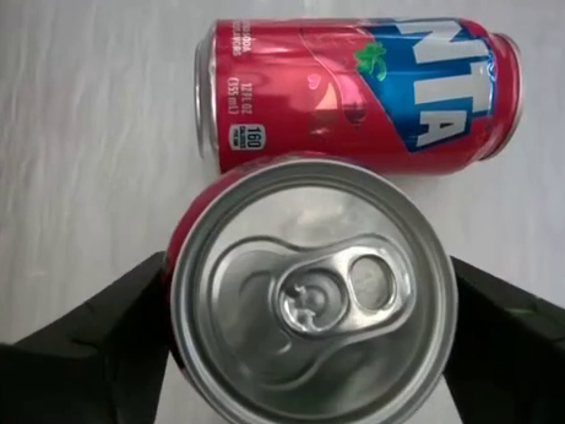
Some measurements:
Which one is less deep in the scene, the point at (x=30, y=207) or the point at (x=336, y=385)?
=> the point at (x=336, y=385)
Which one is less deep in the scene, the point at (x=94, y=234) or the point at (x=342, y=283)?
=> the point at (x=342, y=283)
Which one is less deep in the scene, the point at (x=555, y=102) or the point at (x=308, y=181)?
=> the point at (x=308, y=181)
